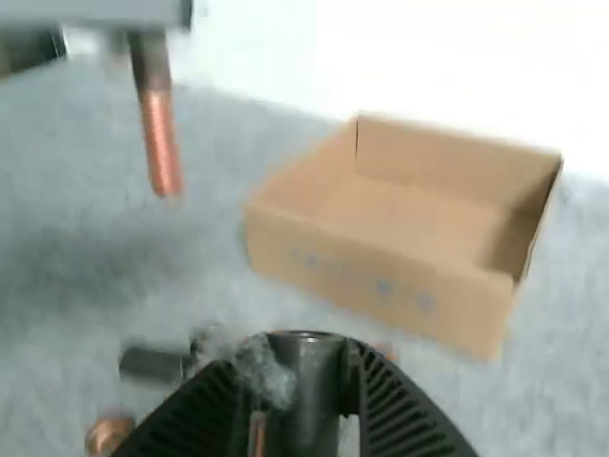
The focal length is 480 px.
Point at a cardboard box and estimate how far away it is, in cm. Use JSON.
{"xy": [406, 222], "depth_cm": 33.5}
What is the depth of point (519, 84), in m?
0.392
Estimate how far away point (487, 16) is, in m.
0.376
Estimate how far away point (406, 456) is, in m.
0.086
